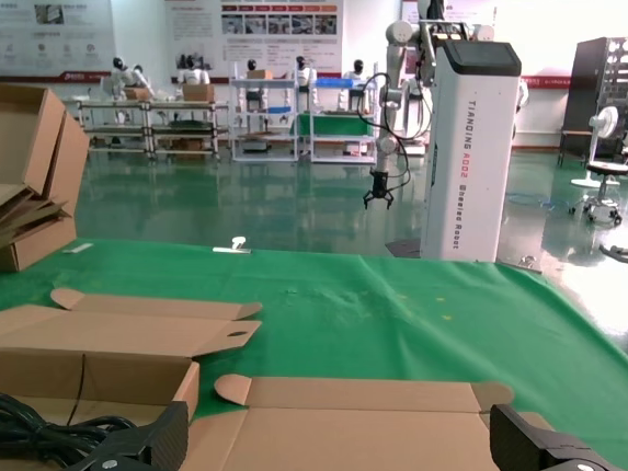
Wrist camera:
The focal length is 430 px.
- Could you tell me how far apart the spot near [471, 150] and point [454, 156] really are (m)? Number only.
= 0.067
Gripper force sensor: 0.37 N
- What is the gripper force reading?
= The gripper force reading is 0.37 N.
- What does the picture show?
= Open cardboard boxes sit on a green-covered table in a large room, with a white robot, shelves and wall posters behind.
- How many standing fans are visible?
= There is one standing fan.
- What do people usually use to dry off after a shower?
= A towel.
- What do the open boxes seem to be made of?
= Brown cardboard.
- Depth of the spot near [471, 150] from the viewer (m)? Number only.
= 1.549
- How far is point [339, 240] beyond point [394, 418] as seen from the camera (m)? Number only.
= 2.684
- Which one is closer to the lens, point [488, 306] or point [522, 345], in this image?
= point [522, 345]
